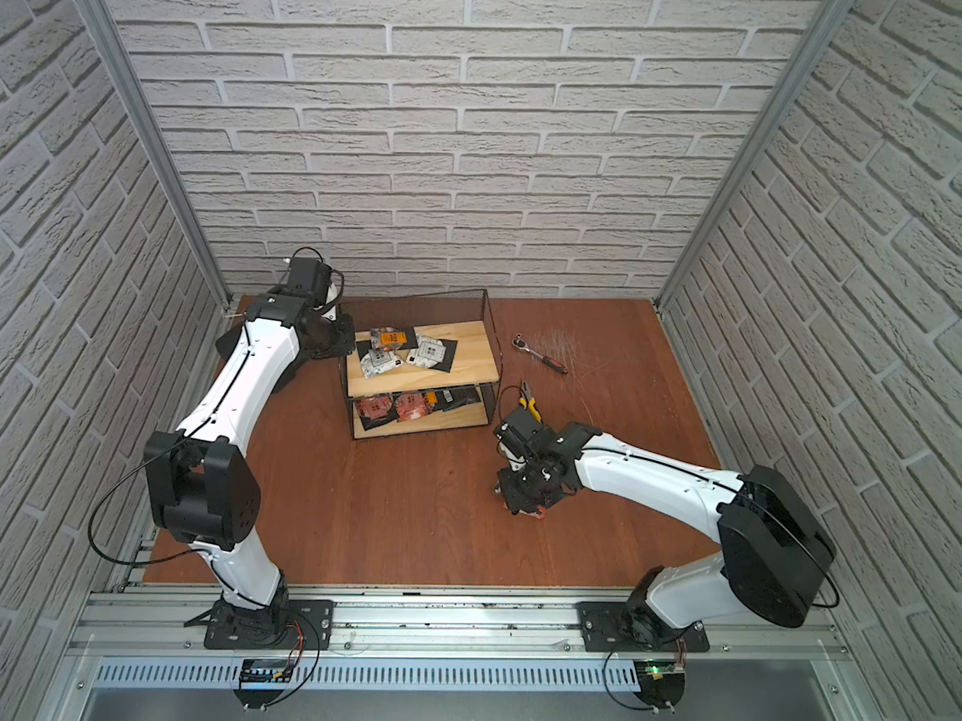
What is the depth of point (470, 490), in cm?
90.7
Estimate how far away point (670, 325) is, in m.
1.25
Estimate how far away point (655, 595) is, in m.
0.64
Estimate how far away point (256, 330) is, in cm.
57.4
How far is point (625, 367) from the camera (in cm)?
109.6
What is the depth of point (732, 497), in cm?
46.4
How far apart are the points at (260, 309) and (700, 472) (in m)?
0.55
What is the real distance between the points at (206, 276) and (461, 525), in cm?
86.1
